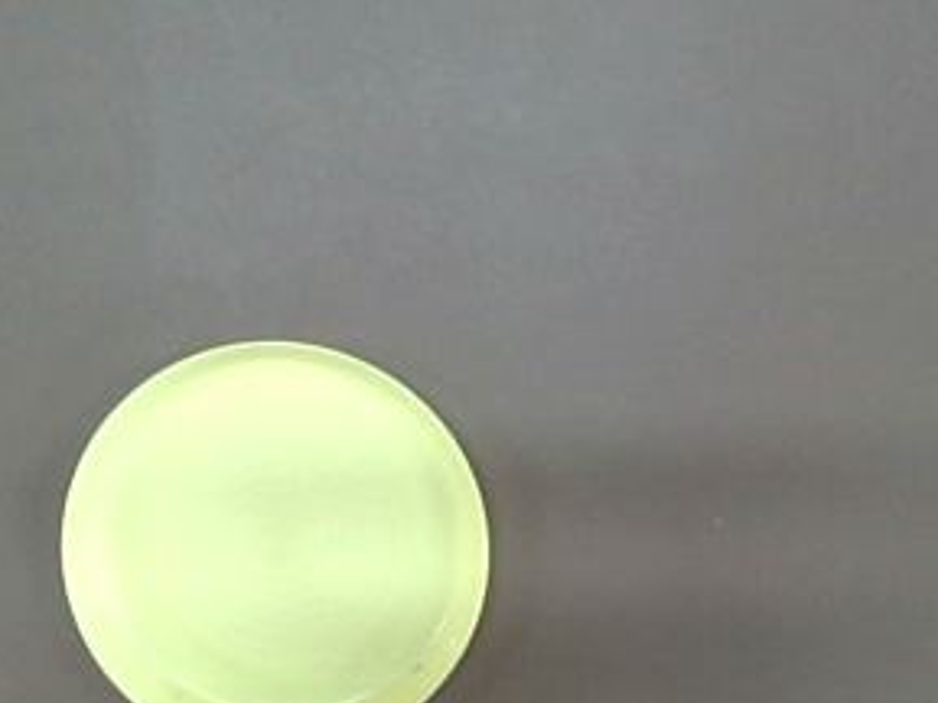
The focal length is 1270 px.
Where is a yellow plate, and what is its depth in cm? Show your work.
Position in the image: (278, 541)
Edges: (63, 550), (486, 550)
Apparent size = 486 - 63 = 423 px
Physical size ≈ 18.4 cm
Depth = focal length * physical size / apparent size = 1270 * 18.4 / 423 = 55.2 cm
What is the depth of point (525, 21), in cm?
53.4
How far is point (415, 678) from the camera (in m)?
0.558
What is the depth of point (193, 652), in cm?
56.5
